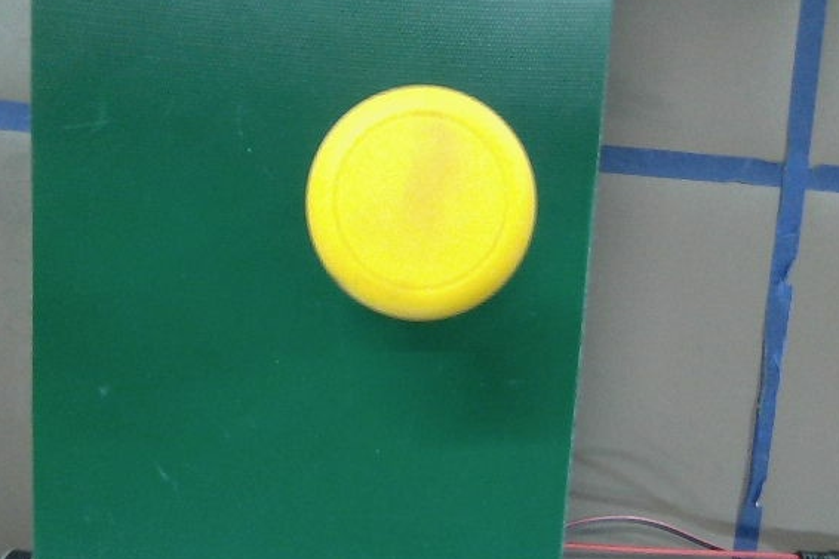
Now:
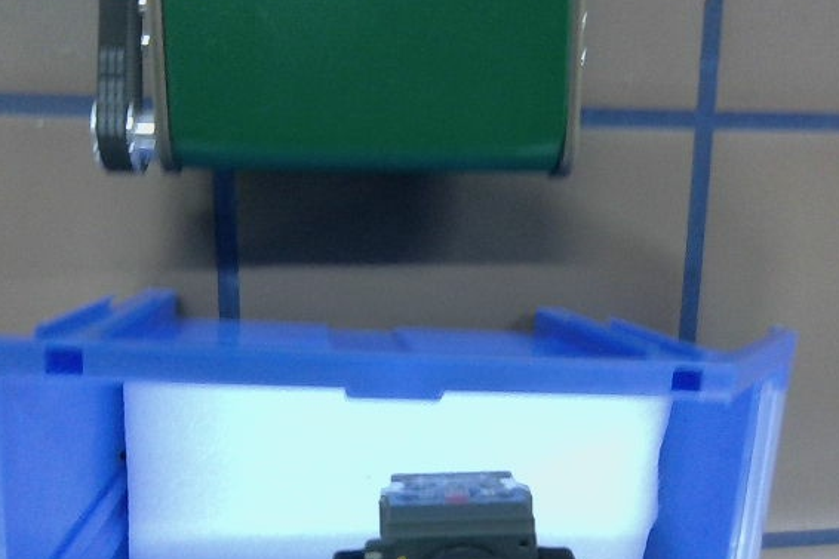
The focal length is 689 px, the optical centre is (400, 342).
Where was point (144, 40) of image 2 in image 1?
out of view
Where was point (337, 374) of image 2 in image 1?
out of view
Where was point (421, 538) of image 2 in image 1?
moved
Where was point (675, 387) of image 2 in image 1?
out of view
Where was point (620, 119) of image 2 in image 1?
out of view
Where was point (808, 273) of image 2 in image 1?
out of view
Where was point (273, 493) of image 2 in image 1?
out of view
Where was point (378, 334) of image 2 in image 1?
out of view
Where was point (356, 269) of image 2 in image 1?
out of view
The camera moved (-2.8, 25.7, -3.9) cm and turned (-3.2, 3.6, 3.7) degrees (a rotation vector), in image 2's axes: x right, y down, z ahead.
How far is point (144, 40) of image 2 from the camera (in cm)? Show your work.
Same point in image 1: out of view, so can't triangulate
Depth by eye ≈ 25.2 cm
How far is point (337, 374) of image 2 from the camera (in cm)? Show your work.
Same point in image 1: out of view, so can't triangulate
Depth by eye ≈ 20.6 cm
